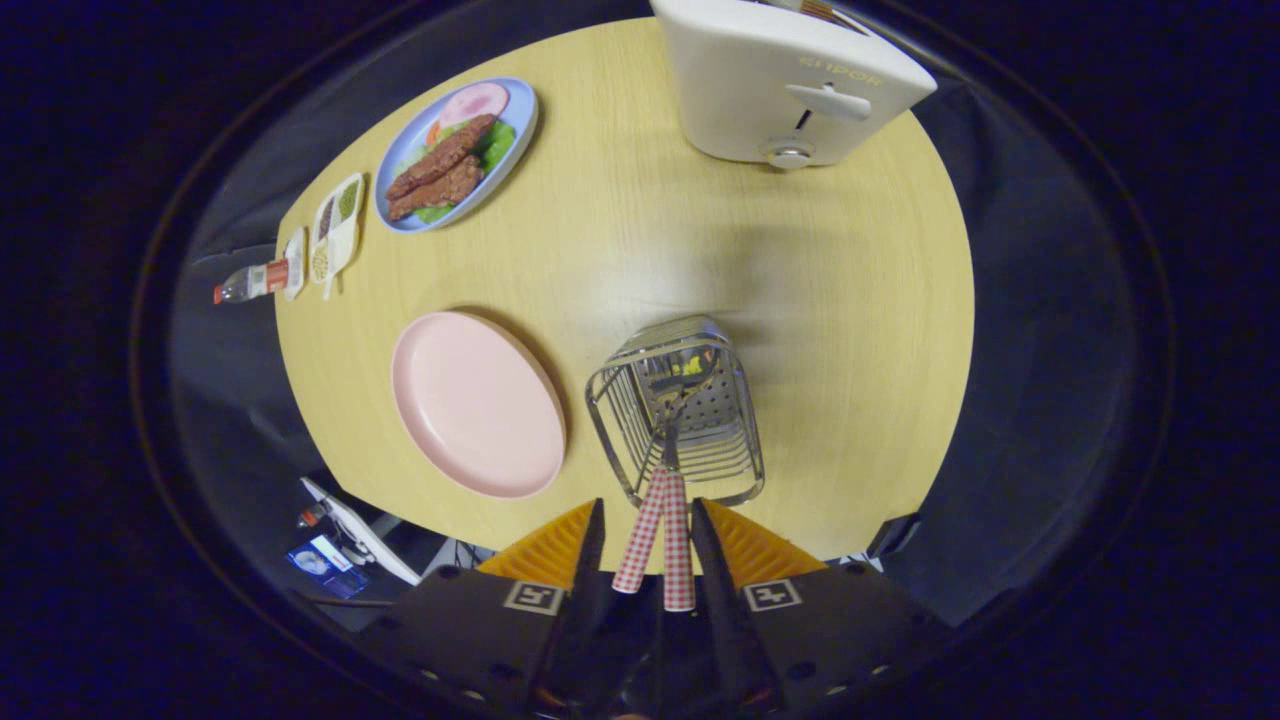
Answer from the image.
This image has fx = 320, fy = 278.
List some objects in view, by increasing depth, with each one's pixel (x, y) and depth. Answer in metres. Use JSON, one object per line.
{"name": "cooked meat piece", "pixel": [452, 188], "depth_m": 0.184}
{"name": "pink oval plate", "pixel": [469, 395], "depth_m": 0.275}

